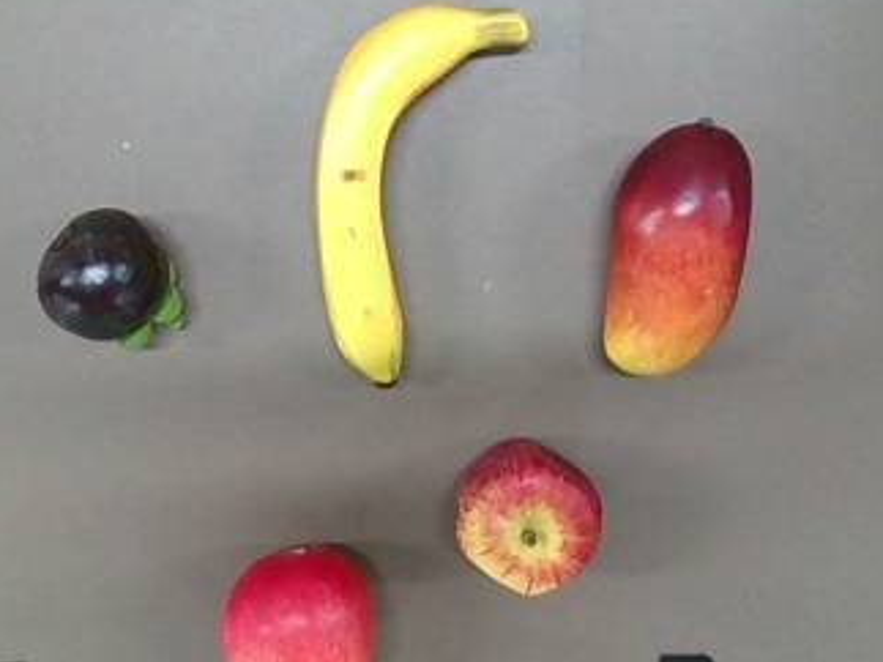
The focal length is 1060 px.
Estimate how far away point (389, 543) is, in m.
0.555
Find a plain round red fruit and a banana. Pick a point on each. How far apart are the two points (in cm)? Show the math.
Plain round red fruit: at (296, 619), depth: about 49.7 cm
Banana: at (419, 45), depth: about 48.7 cm
Gap across the image: about 27.3 cm
Depth gap = 49.7 - 48.7 = 1.0 cm
Total distance = sqrt(gap across the image^2 + depth gap^2) = sqrt(27.3^2 + 1.0^2) = 27.3 cm
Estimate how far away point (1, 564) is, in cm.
56.1
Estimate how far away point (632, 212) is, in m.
0.480
